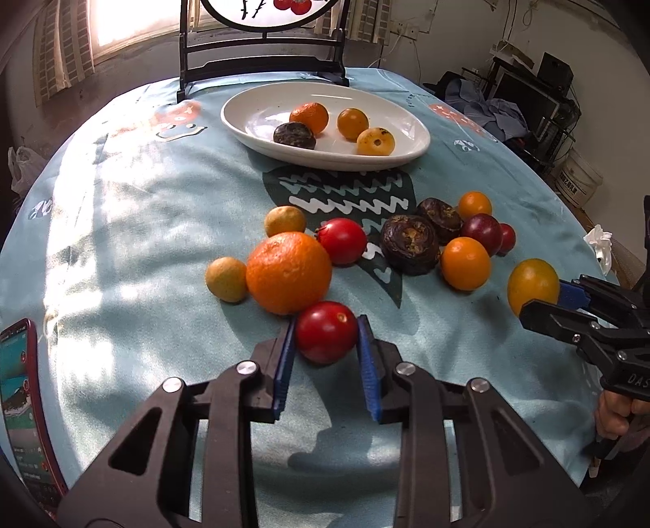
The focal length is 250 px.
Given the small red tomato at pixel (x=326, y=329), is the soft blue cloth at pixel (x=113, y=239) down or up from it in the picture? up
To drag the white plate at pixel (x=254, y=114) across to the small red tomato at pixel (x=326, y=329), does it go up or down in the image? down
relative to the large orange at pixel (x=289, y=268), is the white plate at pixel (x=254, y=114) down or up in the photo up
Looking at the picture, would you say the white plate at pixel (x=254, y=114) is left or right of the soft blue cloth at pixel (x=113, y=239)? right
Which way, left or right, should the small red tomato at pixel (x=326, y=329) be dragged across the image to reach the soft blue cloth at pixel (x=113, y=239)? left
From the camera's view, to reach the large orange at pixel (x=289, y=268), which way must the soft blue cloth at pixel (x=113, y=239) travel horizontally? right
